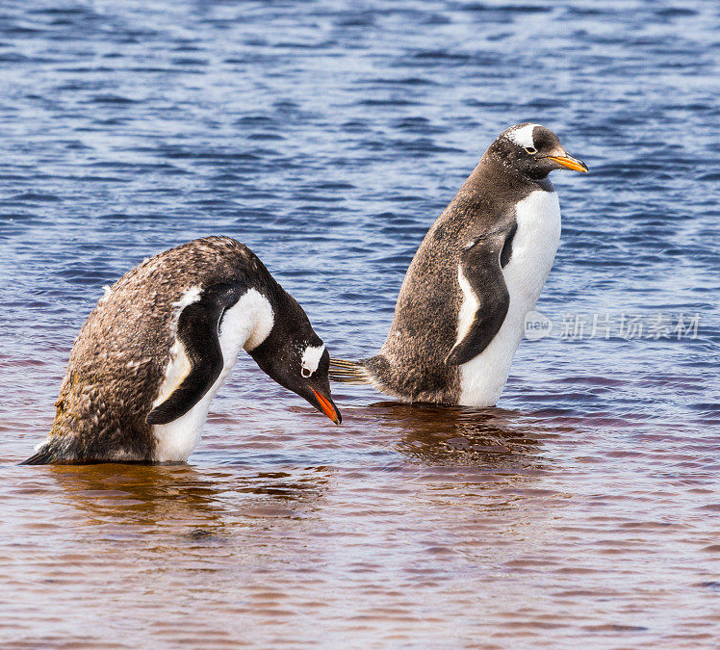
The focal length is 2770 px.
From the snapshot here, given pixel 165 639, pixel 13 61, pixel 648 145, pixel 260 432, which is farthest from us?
pixel 13 61

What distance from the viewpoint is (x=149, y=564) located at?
1129 cm

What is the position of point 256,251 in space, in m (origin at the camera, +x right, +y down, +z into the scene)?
(-0.88, -0.62, 23.61)

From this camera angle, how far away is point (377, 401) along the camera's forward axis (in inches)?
674

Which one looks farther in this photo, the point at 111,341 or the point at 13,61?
the point at 13,61

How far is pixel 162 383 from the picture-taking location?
519 inches

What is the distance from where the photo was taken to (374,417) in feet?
53.7

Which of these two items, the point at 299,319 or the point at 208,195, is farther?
the point at 208,195

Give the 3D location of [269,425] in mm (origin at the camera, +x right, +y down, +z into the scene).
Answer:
(-518, 570, 15780)

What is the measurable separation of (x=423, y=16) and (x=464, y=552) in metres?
34.6

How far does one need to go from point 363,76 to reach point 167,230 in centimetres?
1357

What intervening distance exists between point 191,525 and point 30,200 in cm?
1438

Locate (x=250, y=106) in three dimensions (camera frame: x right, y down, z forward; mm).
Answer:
(-1356, -2713, 34435)

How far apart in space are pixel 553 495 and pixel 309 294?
806 cm

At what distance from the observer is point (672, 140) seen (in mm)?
31714

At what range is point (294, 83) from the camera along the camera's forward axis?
3662 centimetres

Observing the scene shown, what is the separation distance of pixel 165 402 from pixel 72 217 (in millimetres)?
12702

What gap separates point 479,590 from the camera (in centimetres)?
1101

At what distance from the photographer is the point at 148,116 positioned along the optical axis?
33.4 meters

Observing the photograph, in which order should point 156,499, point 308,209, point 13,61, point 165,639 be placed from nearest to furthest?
1. point 165,639
2. point 156,499
3. point 308,209
4. point 13,61

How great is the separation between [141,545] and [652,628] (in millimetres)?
2409

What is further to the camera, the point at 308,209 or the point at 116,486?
the point at 308,209

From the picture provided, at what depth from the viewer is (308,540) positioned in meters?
12.1
